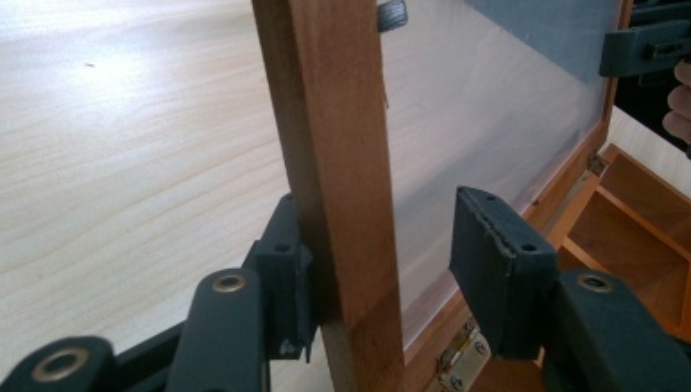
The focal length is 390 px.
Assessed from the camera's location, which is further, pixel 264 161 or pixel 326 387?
pixel 264 161

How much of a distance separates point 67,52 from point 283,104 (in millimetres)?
229

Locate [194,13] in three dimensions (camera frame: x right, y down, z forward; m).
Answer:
(-0.114, -0.138, 0.293)

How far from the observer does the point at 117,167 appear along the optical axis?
18.5 centimetres

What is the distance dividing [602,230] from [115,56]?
1.001 feet

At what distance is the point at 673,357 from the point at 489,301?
3.1 cm

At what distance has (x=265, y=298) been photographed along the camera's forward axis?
7.4 cm

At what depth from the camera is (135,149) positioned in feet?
0.641

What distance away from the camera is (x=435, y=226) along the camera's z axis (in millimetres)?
110

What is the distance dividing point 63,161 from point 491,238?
19.0cm

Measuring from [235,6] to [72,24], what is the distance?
0.122m

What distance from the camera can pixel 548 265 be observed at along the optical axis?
6.8 centimetres

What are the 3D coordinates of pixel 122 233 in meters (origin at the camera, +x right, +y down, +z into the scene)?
(-0.095, 0.016, 0.166)

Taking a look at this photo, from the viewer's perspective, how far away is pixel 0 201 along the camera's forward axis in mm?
158

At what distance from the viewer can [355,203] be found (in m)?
0.072

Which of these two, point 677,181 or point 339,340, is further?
point 677,181

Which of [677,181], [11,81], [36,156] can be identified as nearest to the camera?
[36,156]

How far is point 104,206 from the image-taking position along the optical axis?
0.171 meters

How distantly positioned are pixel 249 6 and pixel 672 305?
0.350m

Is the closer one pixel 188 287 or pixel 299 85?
pixel 299 85

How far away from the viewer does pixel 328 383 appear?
0.153 meters

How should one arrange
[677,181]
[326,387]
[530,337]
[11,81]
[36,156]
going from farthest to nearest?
[677,181]
[11,81]
[36,156]
[326,387]
[530,337]

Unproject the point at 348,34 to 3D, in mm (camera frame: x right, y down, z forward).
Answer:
(0, -26, 63)
